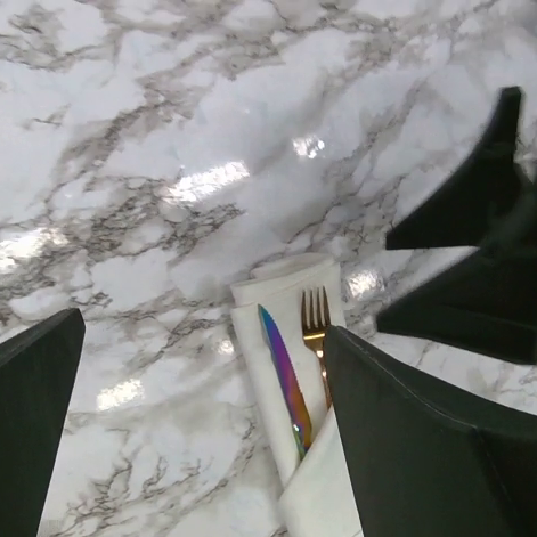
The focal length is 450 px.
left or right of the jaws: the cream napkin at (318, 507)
Right.
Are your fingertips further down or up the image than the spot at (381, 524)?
Up.
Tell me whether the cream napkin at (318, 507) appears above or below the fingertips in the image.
Below.
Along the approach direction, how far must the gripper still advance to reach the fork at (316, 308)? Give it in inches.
5.0 inches.
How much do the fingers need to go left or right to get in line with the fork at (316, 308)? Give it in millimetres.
Right by 85 millimetres.
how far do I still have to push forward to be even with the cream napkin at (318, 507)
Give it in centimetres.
0.9 centimetres.
